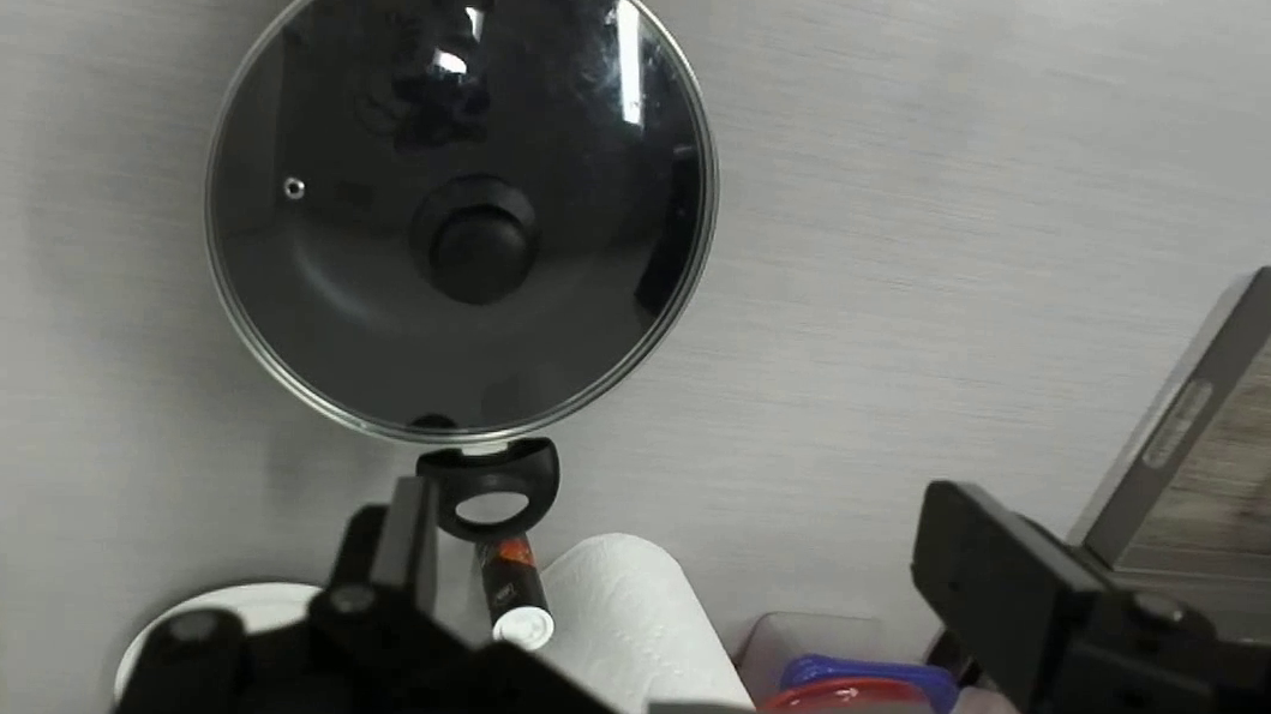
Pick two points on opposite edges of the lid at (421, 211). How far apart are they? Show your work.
Actual span ≈ 24.6 cm
Opposite edges: (205, 211), (715, 211)
Apparent span = 715 - 205 = 510 px
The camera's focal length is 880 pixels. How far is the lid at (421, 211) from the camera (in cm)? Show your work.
Depth = focal length * actual span / apparent span = 880 * 24.6 / 510 = 42.4 cm
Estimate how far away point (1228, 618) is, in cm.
82.1
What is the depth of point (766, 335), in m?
0.616
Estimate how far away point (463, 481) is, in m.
0.512
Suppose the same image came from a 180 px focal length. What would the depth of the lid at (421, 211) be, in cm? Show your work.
Depth = focal length * actual span / apparent span = 180 * 24.6 / 510 = 8.7 cm
